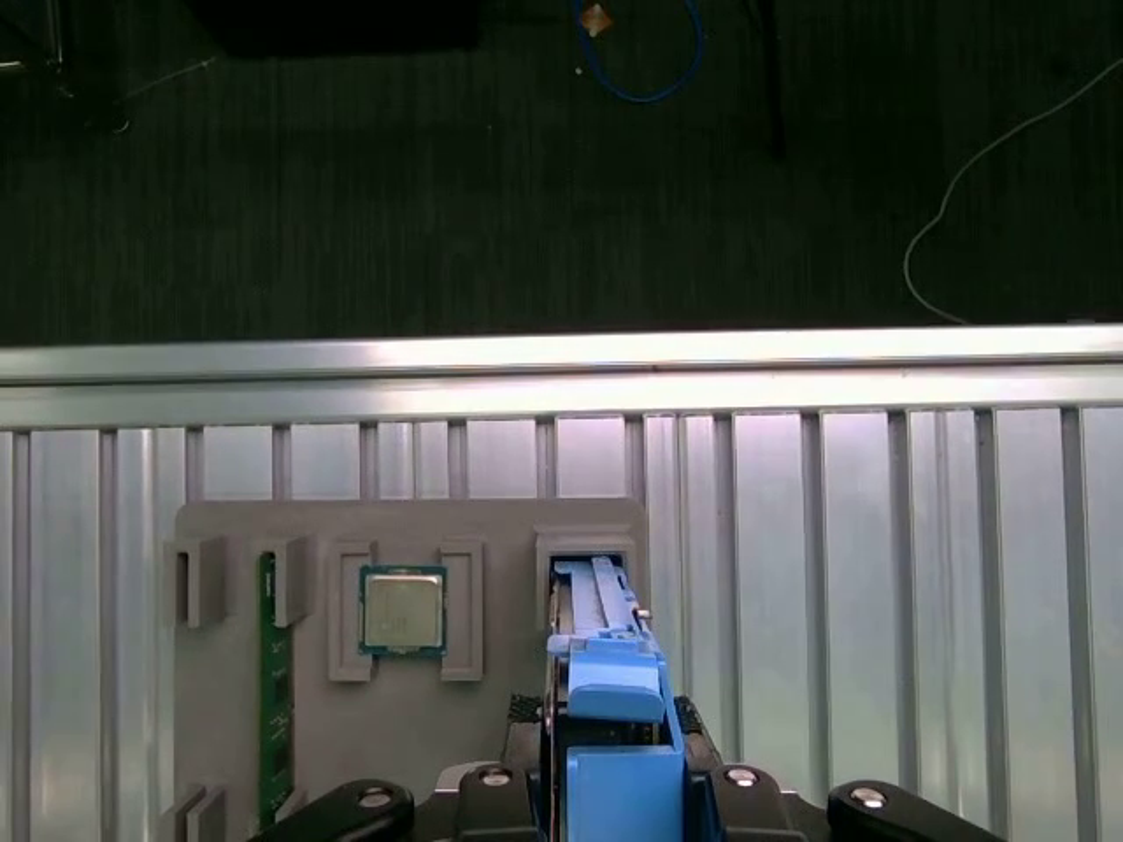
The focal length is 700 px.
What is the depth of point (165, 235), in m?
1.142
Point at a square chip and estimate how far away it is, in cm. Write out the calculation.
Position in the image: (404, 597)
Opposite edges: (402, 567), (402, 653)
Apparent size = 653 - 567 = 86 px
Real size ~ 3.6 cm
Distance = focal length * real size / apparent size = 700 * 3.6 / 86 = 29.3 cm
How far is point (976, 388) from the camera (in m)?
0.313
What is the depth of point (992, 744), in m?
0.308
